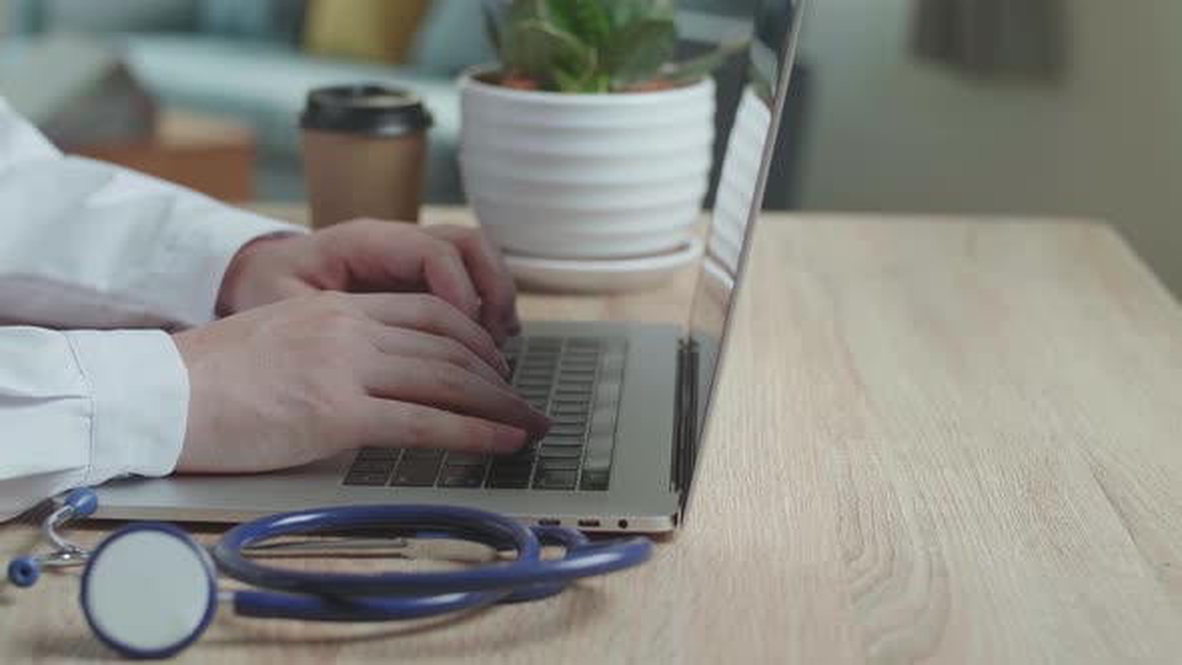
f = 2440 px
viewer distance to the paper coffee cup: 1.5m.
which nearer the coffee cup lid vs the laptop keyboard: The laptop keyboard.
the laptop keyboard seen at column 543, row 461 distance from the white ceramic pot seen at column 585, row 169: 0.4m.
